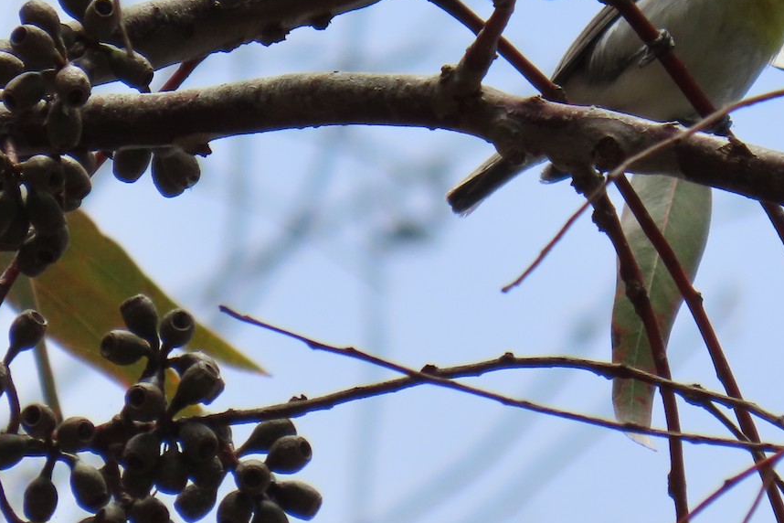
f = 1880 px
Prompt: What's the z-distance of the thin twig at column 702, row 325 from the camera?
1) 33.8 inches 2) 67.9 inches 3) 16.8 inches 4) 8.4 inches
Response: 3)

Prompt: What's the z-distance of the green eucalyptus leaf at column 661, row 287 from the camera?
1) 14.4 inches 2) 21.9 inches
Response: 2)

Prompt: What's the z-distance of pixel column 22, row 199 from the camera?
1) 15.3 inches 2) 29.4 inches
Response: 1)

Prompt: What's the z-distance of pixel column 186, row 154 from the camera?
1) 16.3 inches 2) 23.2 inches 3) 11.5 inches
Response: 1)

Prompt: What's the z-distance of pixel column 693, row 154 from the camera?
1) 15.5 inches 2) 7.3 inches 3) 3.5 inches 4) 1.7 inches
Response: 1)

Prompt: What's the z-distance of pixel column 268, row 7 from the camera?
1) 18.1 inches 2) 34.5 inches
Response: 1)

Prompt: Q: distance between the green eucalyptus leaf at column 661, row 287 and the thin twig at column 702, row 325?
1) 8.8 inches 2) 1.7 inches 3) 2.9 inches 4) 5.1 inches
Response: 4)

